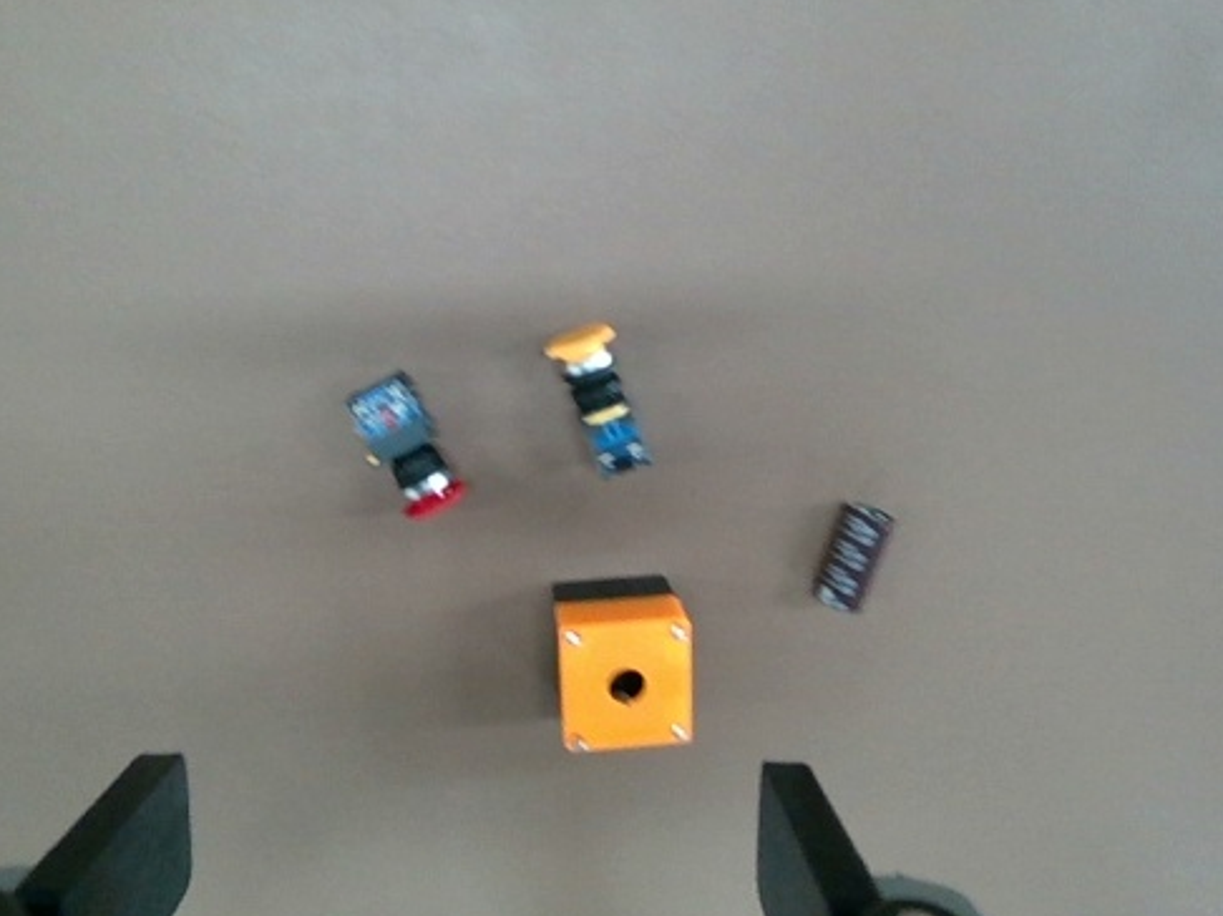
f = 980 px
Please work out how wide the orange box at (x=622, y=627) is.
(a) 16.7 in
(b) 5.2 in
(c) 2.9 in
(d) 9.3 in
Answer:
c
